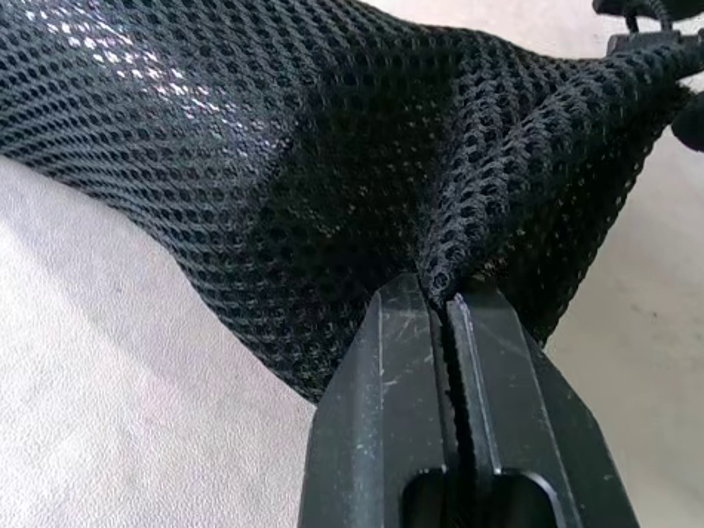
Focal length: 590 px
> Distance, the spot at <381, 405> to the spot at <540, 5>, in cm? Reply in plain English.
Straight line: 25.8 centimeters.
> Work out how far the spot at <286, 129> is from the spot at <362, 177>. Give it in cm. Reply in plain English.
Straight line: 1.6 centimeters.
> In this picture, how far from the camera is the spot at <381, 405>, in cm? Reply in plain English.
Around 6.1 centimeters.
